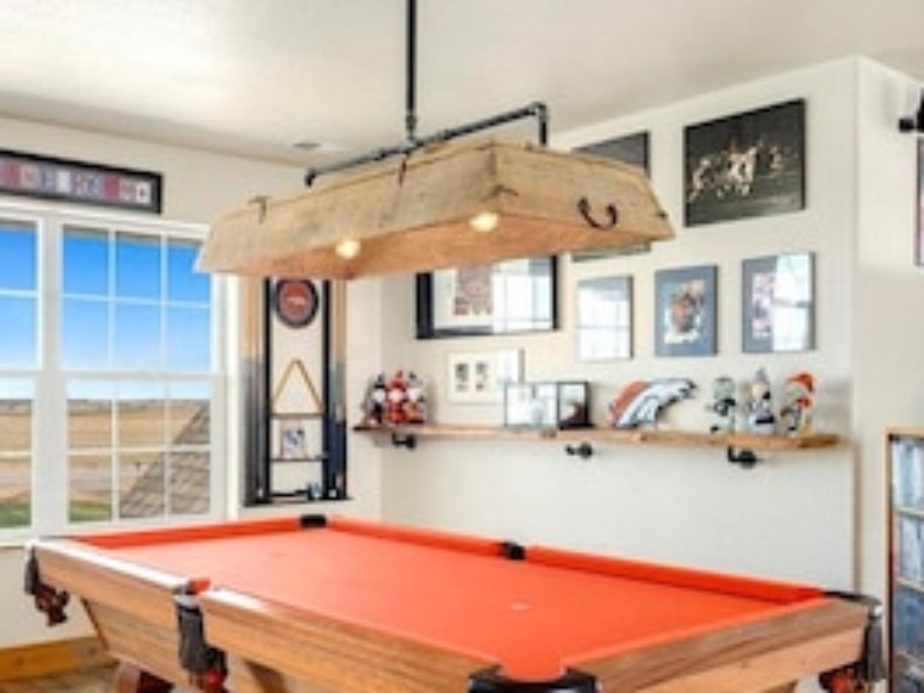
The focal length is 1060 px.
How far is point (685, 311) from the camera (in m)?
4.598
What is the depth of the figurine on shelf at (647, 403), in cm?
470.3
